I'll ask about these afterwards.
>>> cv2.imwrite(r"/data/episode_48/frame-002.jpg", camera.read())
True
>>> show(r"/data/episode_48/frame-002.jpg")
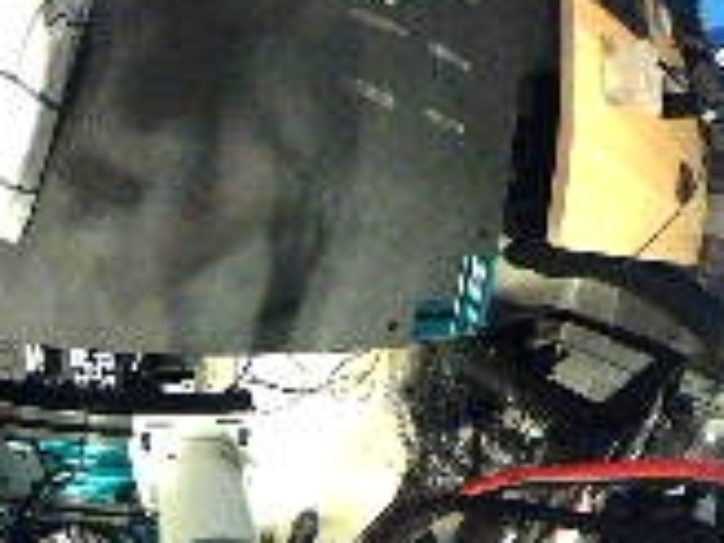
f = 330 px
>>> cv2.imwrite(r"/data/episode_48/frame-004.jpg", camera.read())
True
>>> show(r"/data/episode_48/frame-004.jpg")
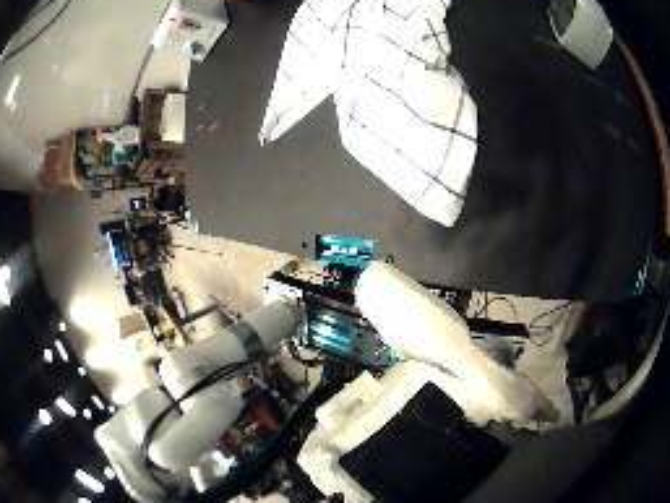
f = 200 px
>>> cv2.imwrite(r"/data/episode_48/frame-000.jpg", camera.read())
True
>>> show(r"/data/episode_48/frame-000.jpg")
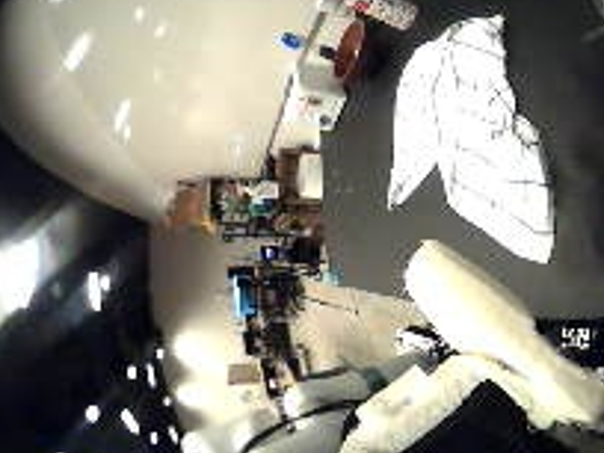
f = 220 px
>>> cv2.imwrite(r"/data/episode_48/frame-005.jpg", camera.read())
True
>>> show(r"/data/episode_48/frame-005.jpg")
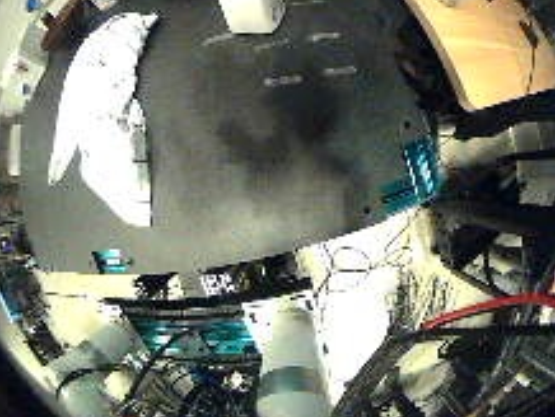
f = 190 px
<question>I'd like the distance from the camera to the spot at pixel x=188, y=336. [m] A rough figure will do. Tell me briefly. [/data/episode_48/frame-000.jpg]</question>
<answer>Close to 5.13 m.</answer>
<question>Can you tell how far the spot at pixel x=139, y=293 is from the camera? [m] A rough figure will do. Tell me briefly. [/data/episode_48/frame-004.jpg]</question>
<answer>Roughly 3.22 m from the viewpoint.</answer>
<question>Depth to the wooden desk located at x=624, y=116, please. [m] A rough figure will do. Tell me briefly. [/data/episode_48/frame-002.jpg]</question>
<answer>0.45 m or so.</answer>
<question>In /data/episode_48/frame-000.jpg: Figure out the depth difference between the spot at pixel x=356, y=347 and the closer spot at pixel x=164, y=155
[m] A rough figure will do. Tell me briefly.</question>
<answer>Roughly 0.48 m farther from the camera.</answer>
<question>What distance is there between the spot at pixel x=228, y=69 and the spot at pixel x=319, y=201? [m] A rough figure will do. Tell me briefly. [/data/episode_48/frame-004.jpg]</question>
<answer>~0.43 m</answer>
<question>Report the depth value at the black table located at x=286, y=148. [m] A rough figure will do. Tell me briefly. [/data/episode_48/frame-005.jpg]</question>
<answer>Roughly 0.23 m from the viewpoint.</answer>
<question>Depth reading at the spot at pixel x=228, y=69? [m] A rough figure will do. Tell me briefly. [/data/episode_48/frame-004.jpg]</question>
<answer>Close to 0.32 m.</answer>
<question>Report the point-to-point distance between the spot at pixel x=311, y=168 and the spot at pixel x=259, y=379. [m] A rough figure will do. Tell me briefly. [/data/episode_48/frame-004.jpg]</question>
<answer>~3.01 m</answer>
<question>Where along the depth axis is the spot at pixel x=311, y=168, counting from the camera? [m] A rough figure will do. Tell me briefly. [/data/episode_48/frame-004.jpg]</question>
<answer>Depth: 0.28 m.</answer>
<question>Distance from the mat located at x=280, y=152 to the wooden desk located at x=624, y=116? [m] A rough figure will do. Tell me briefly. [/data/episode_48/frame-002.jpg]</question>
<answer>Roughly 0.61 m.</answer>
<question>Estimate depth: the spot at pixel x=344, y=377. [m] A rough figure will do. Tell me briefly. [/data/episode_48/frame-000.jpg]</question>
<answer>About 0.44 m.</answer>
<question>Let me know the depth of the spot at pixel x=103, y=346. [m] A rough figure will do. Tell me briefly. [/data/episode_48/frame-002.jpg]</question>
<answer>Maybe 0.20 m.</answer>
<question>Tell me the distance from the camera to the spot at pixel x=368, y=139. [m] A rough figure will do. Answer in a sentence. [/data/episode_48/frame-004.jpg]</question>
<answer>The spot at pixel x=368, y=139 sits about 0.22 m away.</answer>
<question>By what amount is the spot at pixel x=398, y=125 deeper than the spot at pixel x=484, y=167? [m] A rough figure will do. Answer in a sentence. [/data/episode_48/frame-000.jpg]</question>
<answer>It's 0.17 m farther away.</answer>
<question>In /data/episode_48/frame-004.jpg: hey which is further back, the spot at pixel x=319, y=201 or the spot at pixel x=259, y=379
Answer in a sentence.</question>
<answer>My answer is the spot at pixel x=259, y=379.</answer>
